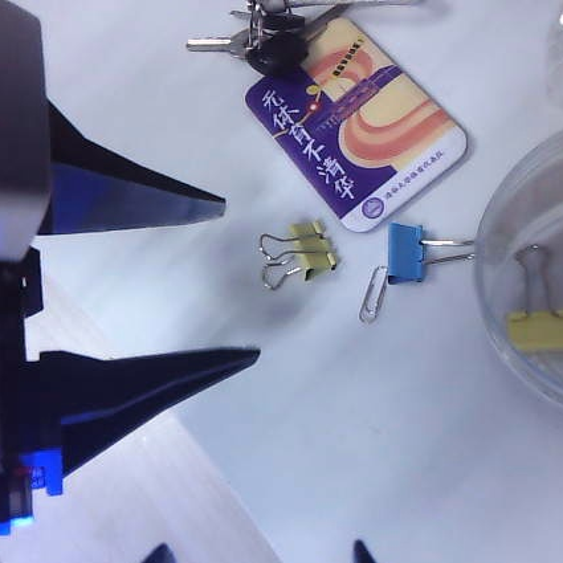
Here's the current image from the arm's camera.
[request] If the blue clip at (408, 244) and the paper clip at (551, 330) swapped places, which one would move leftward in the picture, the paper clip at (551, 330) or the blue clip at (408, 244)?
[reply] the paper clip
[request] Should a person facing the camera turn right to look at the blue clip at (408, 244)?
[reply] no
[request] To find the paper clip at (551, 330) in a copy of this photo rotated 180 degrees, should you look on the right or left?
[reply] left
